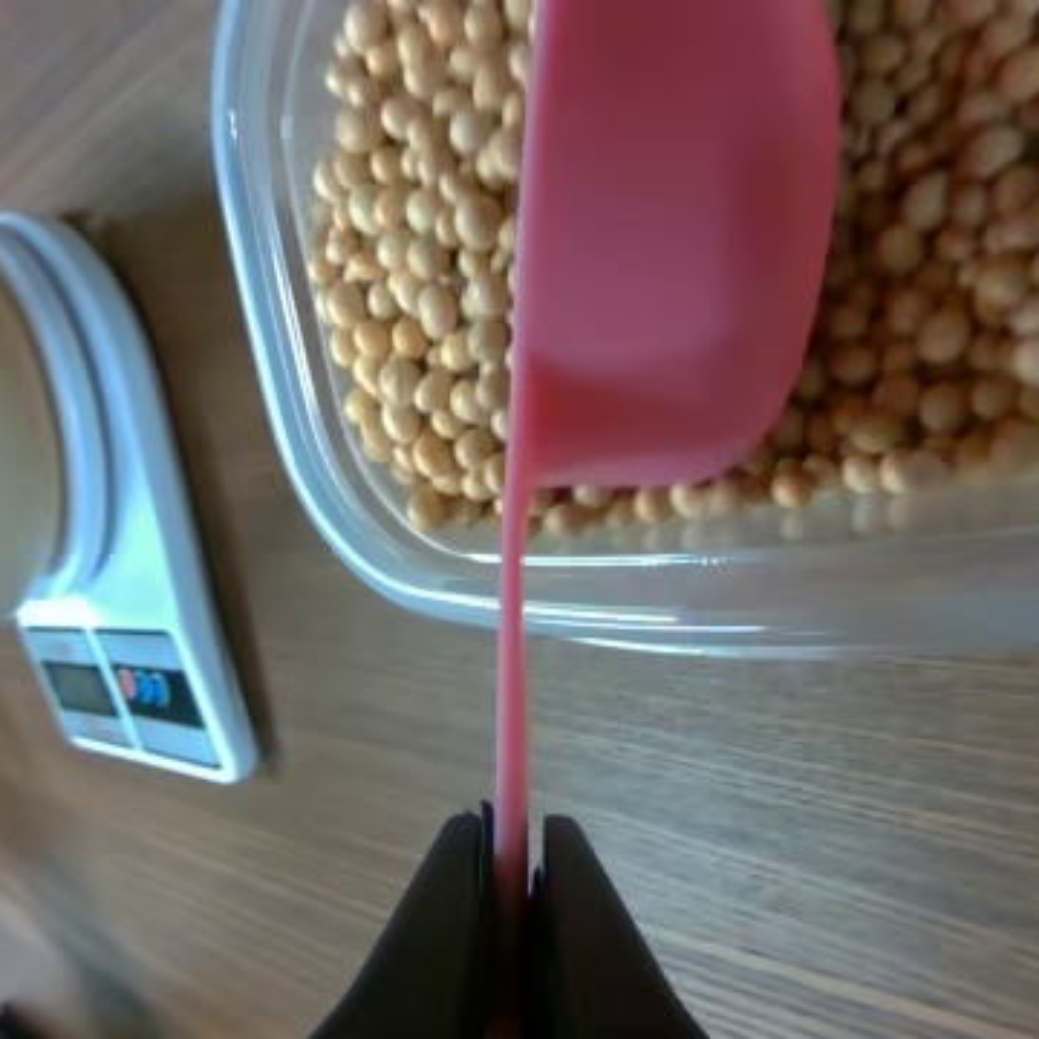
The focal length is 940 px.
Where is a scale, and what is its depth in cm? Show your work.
Position in the image: (116, 616)
Edges: (12, 214), (158, 766)
Size in the image = √((158 - 12)² + (766 - 214)²) = 571 px
Real size ≈ 21.5 cm
Distance from the camera = focal length · real size / size in the image = 940 · 21.5 / 571 = 35.4 cm
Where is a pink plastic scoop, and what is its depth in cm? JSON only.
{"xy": [682, 119], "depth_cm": 10.1}
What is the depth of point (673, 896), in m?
0.23
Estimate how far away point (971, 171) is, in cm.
11.5
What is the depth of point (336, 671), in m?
0.30
